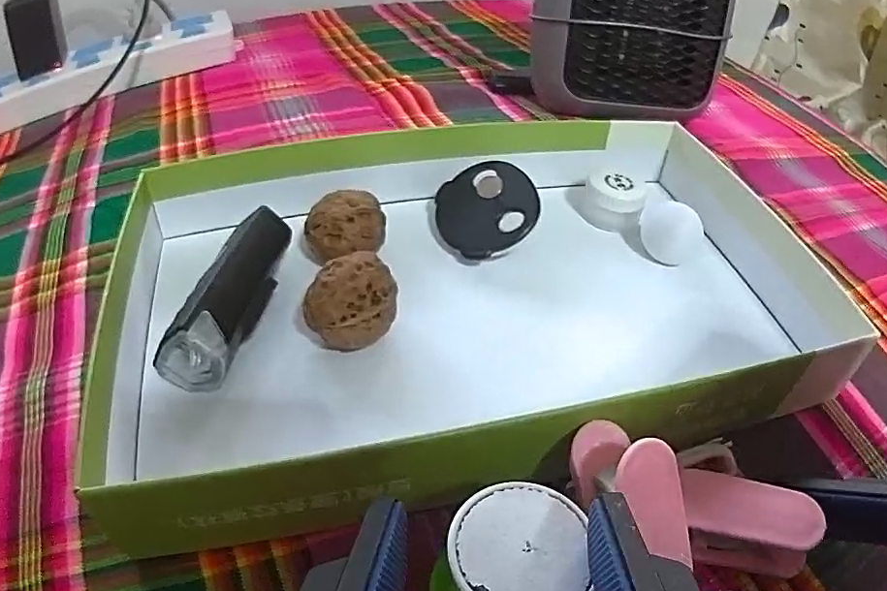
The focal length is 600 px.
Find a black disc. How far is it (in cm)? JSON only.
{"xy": [486, 209], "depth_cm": 22.2}
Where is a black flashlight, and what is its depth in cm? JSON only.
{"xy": [225, 312], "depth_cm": 16.7}
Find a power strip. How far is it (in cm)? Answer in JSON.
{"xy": [80, 79], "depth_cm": 30.7}
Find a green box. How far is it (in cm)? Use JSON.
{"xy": [401, 477], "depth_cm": 14.0}
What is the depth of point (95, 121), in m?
0.301
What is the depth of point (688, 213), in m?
0.226
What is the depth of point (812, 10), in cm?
62.9
